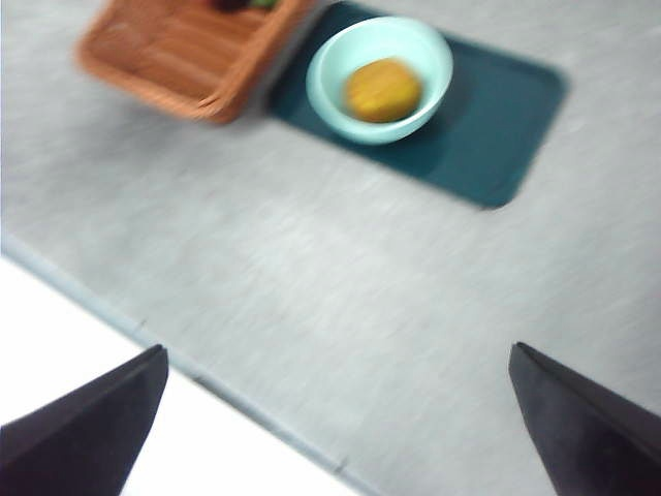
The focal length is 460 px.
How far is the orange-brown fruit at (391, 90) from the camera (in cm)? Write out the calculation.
Physical size ≈ 7.2 cm
Opposite edges: (343, 90), (421, 90)
Apparent size = 421 - 343 = 78 px
Depth = focal length * physical size / apparent size = 460 * 7.2 / 78 = 42.5 cm
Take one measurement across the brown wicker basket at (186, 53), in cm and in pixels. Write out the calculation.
Physical size ≈ 19.3 cm
Opposite edges: (76, 62), (271, 62)
Apparent size = 271 - 76 = 195 px
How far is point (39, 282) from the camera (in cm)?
46.1
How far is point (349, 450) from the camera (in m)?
0.36
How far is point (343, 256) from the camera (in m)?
0.42
